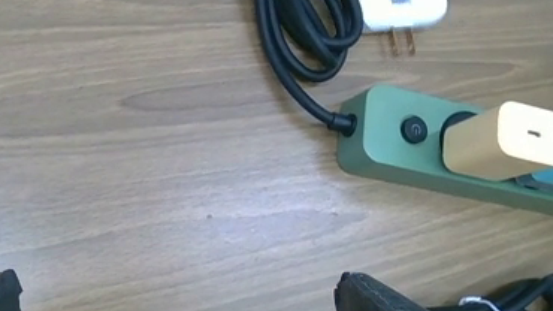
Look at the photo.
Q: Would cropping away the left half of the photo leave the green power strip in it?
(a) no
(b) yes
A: b
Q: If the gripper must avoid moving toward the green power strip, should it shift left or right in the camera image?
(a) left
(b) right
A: a
